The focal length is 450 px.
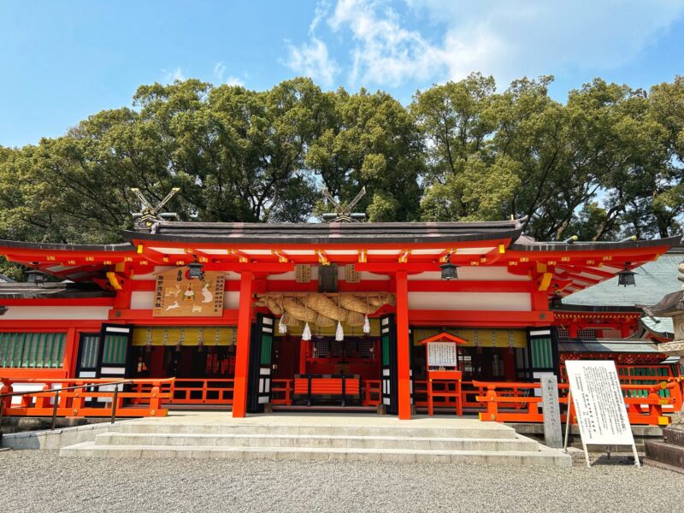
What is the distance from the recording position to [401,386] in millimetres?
9727

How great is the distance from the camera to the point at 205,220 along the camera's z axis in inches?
1100

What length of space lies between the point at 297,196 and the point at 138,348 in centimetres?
1830

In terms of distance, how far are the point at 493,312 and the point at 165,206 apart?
21.8 metres

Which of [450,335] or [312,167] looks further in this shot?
[312,167]

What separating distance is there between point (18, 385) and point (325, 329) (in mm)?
8010

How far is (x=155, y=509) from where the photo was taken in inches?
201

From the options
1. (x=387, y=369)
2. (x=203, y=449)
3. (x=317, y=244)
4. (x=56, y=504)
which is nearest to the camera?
(x=56, y=504)

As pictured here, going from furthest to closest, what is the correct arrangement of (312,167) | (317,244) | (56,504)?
(312,167)
(317,244)
(56,504)

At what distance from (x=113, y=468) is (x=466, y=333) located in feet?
27.3

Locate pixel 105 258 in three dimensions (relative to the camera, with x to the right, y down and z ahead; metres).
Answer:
(-5.56, 0.05, 10.70)

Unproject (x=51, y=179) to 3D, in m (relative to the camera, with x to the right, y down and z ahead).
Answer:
(-15.82, -4.17, 24.78)

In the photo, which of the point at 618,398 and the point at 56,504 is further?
the point at 618,398

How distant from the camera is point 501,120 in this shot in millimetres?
27328

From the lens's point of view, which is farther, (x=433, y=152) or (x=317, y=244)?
(x=433, y=152)

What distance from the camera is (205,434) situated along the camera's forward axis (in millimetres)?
8258

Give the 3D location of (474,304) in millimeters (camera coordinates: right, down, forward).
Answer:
(3296, 1198, 11273)

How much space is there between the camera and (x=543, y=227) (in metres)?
30.2

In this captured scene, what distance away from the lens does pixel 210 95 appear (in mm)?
28906

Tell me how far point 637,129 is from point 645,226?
7.07 meters

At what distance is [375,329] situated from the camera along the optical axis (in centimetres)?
1234

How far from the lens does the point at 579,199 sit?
28906 millimetres

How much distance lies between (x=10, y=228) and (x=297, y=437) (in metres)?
24.1
